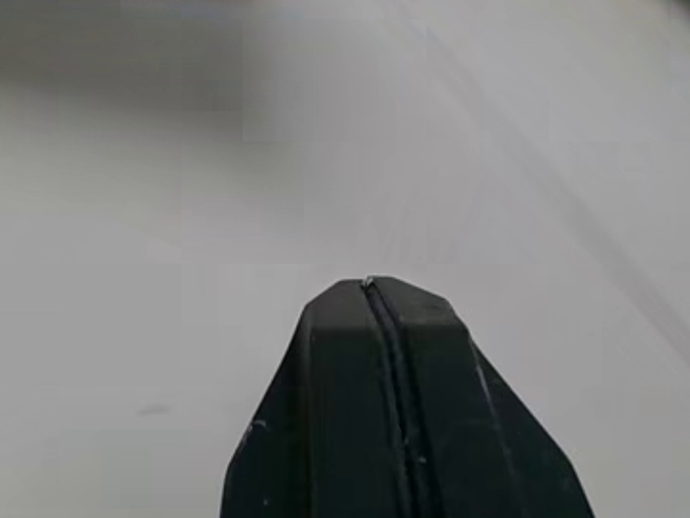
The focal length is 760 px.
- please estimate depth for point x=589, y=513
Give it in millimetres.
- approximately 65 mm
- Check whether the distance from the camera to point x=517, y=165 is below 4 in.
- nope
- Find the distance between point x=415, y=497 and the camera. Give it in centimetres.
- approximately 6.1 cm
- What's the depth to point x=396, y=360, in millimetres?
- approximately 73 mm
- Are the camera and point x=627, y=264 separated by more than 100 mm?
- yep
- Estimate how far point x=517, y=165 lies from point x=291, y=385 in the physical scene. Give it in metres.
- approximately 0.199 m
